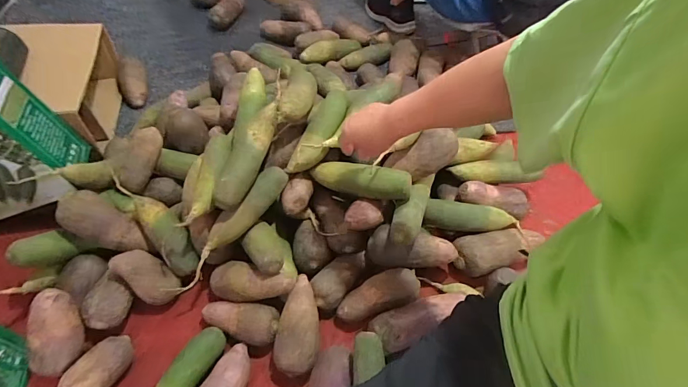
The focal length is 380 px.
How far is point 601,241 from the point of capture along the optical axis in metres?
0.234

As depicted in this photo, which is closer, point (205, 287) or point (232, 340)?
point (232, 340)

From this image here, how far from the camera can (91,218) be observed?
0.664 metres

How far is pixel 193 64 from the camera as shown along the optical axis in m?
1.172

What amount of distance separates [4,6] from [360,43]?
1.149m

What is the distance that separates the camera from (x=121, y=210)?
28.89 inches

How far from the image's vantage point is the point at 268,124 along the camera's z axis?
0.691 meters

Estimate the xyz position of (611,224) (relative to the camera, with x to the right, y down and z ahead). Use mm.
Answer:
(155, 18, 220)

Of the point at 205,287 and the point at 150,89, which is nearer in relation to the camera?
the point at 205,287

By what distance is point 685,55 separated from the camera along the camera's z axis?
16.0cm

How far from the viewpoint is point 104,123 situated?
43.05 inches

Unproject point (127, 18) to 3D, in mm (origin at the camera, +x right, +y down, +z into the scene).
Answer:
(-747, -604, 1308)

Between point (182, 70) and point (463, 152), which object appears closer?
point (463, 152)

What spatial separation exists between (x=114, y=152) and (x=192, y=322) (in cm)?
44.7

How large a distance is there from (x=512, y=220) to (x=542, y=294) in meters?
0.471

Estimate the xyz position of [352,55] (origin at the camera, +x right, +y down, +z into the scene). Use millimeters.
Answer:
(26, -418, 1148)

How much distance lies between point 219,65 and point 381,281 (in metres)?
0.700

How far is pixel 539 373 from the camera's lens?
0.307 metres

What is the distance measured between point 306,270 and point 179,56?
0.845m

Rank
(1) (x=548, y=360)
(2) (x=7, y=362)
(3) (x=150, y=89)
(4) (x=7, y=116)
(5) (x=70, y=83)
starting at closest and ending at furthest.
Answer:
(1) (x=548, y=360), (2) (x=7, y=362), (4) (x=7, y=116), (5) (x=70, y=83), (3) (x=150, y=89)

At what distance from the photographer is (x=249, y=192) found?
2.163 feet

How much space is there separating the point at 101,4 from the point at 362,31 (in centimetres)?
93.3

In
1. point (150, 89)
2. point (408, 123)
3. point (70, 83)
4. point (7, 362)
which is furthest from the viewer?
point (150, 89)
